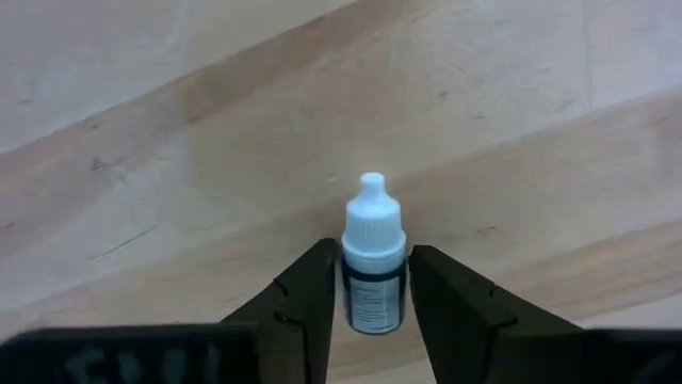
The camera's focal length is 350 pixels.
With respect to the gripper tips, the lateral displacement of the white cap @ (372,218) is 3 mm left.
The camera is separated from the white cap @ (372,218) by 90 mm.
